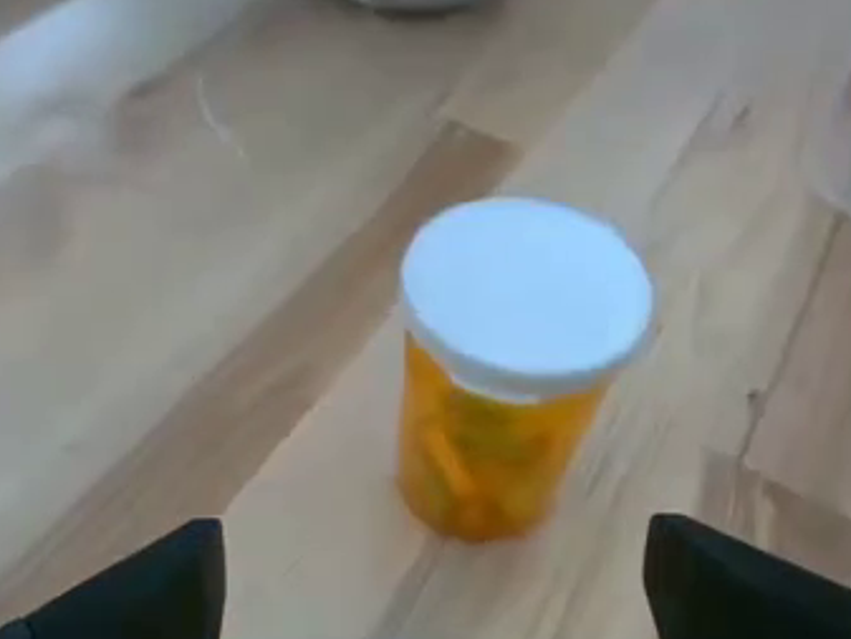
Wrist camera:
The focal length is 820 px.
Input: What's the grasp width for the pill bottle at (529, 294) (inches)? Tell me briefly.
Output: 1.5 in wide.
Input: The pill bottle at (529, 294) — depth (inches)? Tell me briefly.
Output: The pill bottle at (529, 294) sits about 6.2 in away.
Input: how long the pill bottle at (529, 294) is (inches)? Tell me briefly.
Output: Probably 3.0 in.
